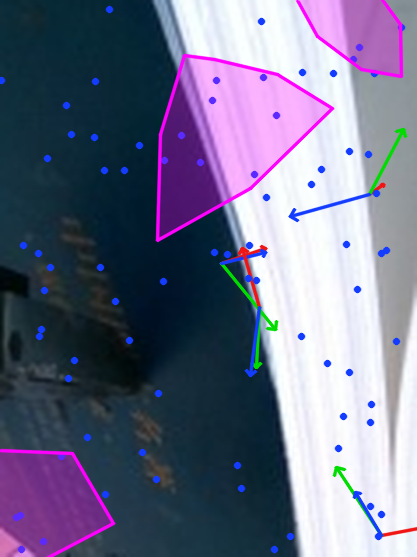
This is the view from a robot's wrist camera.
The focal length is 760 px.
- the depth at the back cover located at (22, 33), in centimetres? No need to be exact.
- 10 cm
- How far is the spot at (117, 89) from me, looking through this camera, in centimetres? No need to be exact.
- 9 cm
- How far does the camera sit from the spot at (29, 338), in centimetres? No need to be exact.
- 7 cm
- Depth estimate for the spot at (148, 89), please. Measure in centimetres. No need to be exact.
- 9 cm
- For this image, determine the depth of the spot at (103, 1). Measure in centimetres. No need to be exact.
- 9 cm
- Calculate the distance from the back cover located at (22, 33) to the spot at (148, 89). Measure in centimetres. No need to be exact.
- 2 cm
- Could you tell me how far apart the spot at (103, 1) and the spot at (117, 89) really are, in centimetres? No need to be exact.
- 1 cm
